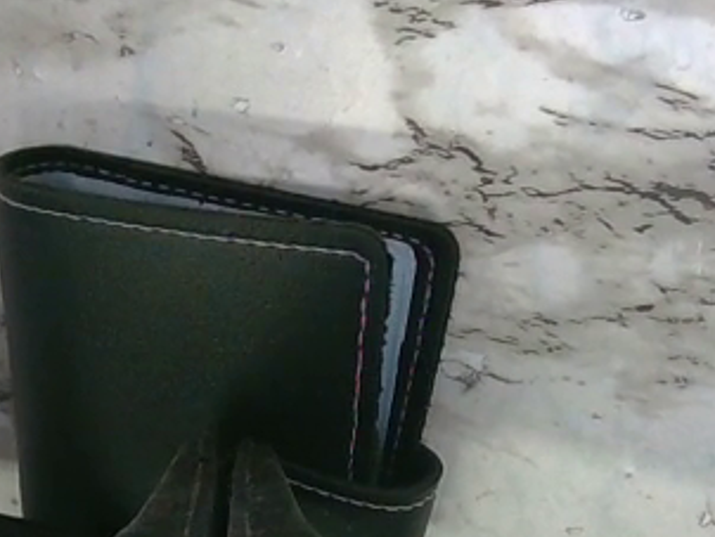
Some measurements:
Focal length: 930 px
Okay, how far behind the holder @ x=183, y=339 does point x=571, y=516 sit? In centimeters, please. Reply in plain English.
Around 2.2 cm deeper.
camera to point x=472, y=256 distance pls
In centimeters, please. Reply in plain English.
Somewhere near 15.3 cm.
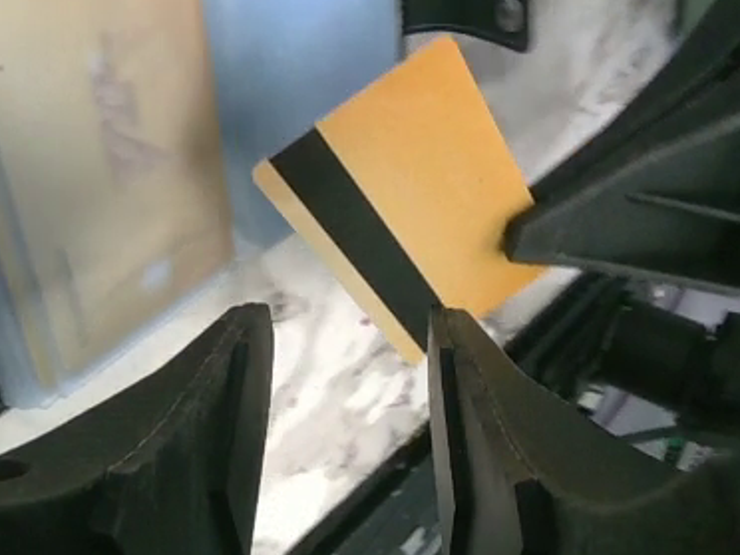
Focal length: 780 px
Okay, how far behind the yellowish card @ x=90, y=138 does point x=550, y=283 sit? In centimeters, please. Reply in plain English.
Around 28.9 cm deeper.
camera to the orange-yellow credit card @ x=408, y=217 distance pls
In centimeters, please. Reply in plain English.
Somewhere near 19.0 cm.
